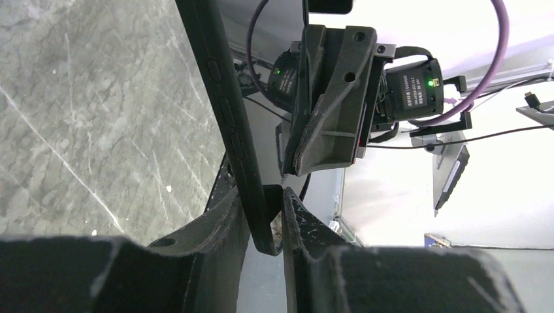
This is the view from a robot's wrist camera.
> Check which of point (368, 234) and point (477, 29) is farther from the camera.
Looks like point (368, 234).
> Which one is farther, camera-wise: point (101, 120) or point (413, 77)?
Point (101, 120) is the farther one.
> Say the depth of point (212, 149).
It's roughly 46.5 centimeters from the lens.
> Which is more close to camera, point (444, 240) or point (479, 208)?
Point (479, 208) is closer to the camera.
